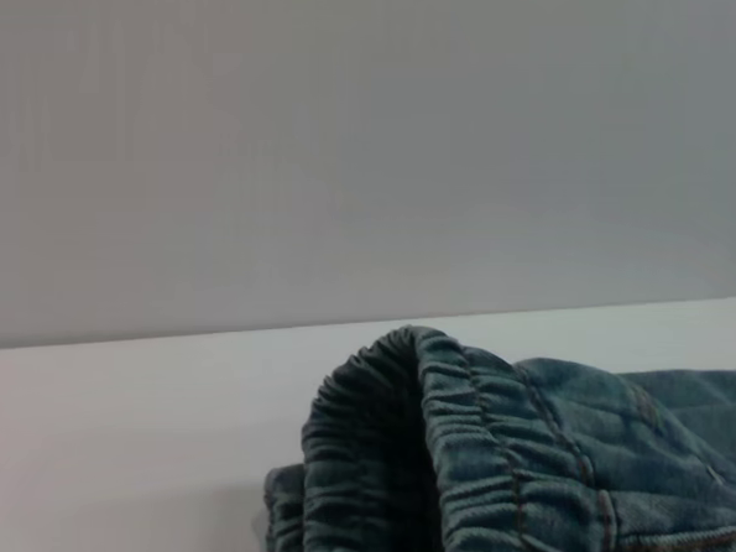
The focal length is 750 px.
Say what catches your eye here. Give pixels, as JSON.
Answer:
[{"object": "waist", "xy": [470, 457]}]

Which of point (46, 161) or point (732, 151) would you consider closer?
point (46, 161)

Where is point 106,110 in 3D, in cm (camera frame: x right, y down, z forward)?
(-11.0, -7.0, 31.9)

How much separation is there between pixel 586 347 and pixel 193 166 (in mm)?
254

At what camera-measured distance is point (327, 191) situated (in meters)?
0.38

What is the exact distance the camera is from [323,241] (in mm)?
400

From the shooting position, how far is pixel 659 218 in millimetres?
467

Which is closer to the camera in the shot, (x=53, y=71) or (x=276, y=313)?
(x=53, y=71)

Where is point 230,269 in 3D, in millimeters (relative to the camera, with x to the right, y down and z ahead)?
(-71, -4, 391)

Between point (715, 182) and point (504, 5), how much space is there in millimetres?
199

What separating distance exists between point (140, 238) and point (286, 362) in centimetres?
10.0

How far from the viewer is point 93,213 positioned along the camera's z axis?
1.134 feet

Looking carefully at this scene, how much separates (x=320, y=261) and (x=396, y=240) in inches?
1.72

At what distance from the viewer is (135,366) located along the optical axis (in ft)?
1.25

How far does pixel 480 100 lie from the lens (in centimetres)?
37.8

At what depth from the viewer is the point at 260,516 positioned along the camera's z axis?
0.990 ft

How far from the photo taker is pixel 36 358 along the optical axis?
374 mm

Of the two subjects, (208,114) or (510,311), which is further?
(510,311)
